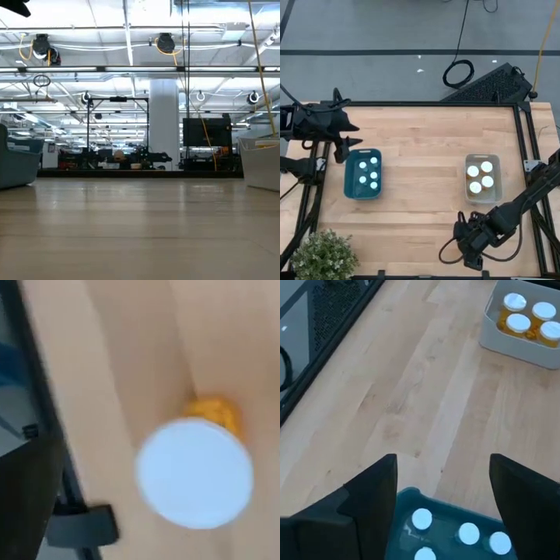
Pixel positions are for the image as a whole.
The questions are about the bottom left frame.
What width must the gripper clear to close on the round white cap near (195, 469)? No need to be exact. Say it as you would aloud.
Forty-six millimetres.
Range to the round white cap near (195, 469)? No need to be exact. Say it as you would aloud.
One hundred thirty-three millimetres.
